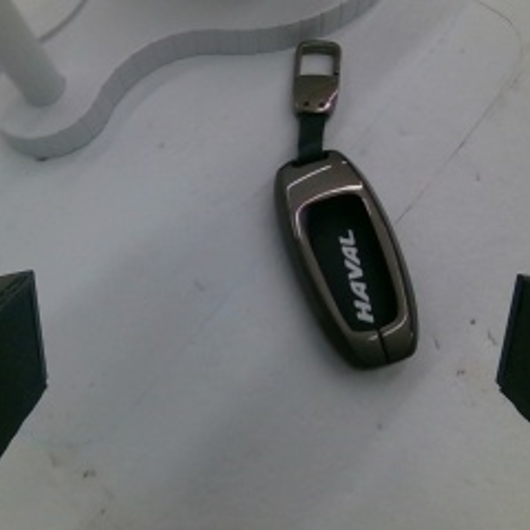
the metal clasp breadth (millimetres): 20
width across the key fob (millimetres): 38
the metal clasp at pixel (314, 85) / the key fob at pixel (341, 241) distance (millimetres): 80
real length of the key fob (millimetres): 82
